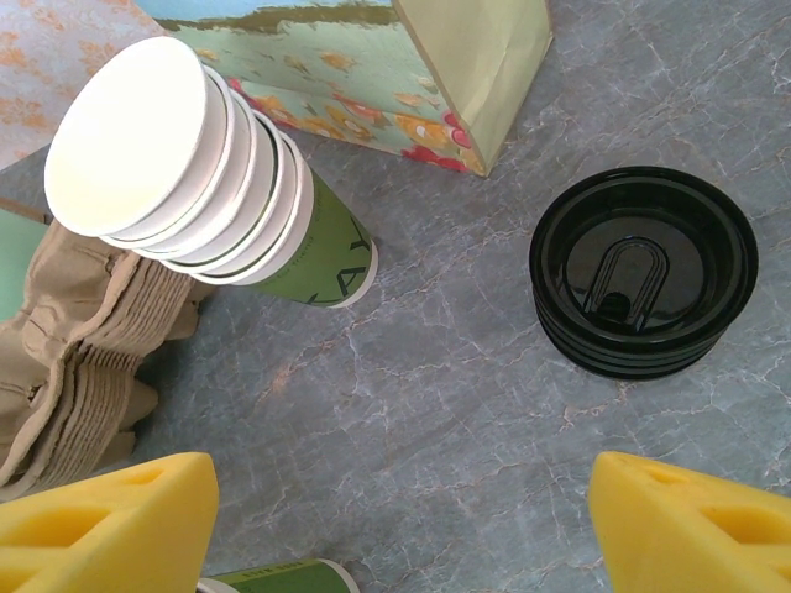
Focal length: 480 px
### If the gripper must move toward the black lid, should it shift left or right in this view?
right

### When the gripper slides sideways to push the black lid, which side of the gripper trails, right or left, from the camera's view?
left

